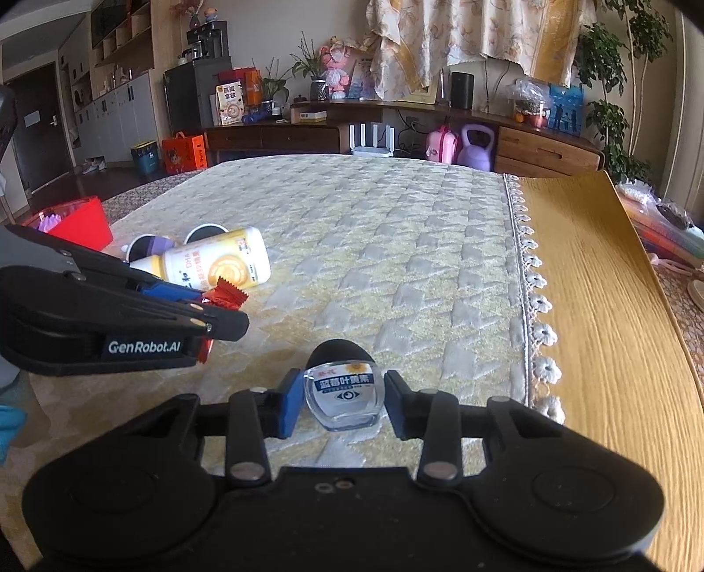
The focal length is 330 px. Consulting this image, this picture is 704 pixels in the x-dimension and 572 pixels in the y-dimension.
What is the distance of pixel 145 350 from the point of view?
9.7cm

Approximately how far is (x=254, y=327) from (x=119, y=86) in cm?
369.9

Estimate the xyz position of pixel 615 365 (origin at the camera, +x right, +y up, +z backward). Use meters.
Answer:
(0.191, -0.046, -0.170)

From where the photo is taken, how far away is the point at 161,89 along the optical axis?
82.22 inches

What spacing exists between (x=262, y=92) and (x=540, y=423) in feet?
8.340

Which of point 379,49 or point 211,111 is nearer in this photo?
point 379,49

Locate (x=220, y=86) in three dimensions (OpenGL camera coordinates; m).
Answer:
(-0.874, 1.489, -1.810)

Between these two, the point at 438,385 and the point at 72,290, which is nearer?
the point at 72,290

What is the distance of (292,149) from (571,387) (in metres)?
1.981

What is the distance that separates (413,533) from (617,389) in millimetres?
206

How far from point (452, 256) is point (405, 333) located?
10.9cm

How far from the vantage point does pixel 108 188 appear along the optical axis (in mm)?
2249

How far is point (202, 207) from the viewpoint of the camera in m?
0.391

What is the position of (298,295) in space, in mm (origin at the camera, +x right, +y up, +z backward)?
(-35, 3, -240)

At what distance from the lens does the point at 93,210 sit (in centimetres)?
29.6

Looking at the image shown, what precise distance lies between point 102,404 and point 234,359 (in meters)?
0.097

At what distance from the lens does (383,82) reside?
150.8 cm

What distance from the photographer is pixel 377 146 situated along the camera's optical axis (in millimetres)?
1736

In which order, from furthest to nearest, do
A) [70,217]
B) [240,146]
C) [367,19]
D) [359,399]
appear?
[240,146] → [367,19] → [70,217] → [359,399]

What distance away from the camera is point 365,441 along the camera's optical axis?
144mm

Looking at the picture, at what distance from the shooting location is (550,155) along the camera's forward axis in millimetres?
1152

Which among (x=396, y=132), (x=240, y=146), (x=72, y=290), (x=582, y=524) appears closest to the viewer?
(x=582, y=524)

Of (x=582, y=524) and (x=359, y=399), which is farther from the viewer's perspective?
(x=359, y=399)
